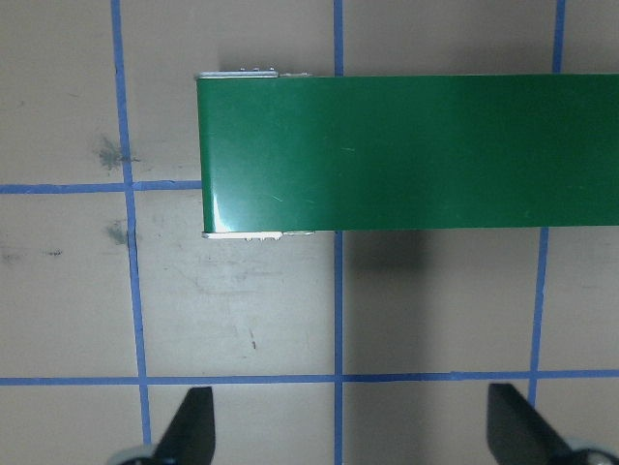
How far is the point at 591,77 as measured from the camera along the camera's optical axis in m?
0.43

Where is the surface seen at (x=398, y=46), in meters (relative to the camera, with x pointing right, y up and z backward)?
(0.092, 0.202, -0.493)

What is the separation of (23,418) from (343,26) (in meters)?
0.61

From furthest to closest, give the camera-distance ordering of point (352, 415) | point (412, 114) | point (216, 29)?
point (352, 415) → point (216, 29) → point (412, 114)

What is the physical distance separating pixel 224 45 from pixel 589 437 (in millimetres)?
654

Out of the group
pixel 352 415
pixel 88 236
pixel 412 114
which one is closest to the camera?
pixel 412 114

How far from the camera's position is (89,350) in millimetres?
544

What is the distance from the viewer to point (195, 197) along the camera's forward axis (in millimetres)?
517

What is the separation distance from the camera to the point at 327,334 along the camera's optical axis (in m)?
0.54

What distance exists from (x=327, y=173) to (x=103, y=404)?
1.320 ft

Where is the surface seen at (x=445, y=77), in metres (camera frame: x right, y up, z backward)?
(0.127, 0.148, -0.434)

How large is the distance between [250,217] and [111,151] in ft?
0.63

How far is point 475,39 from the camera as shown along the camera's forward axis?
49.2 cm

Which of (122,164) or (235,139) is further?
(122,164)

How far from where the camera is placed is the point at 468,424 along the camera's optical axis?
563 mm

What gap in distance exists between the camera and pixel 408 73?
1.631 ft

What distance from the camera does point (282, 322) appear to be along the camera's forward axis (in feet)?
1.77

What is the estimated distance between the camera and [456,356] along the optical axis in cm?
54.9

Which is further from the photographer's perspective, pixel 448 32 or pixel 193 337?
pixel 193 337

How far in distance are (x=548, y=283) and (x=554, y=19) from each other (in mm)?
299

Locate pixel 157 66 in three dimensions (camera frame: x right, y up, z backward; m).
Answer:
(-0.175, 0.181, -0.494)

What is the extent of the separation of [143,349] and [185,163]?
23.2 centimetres
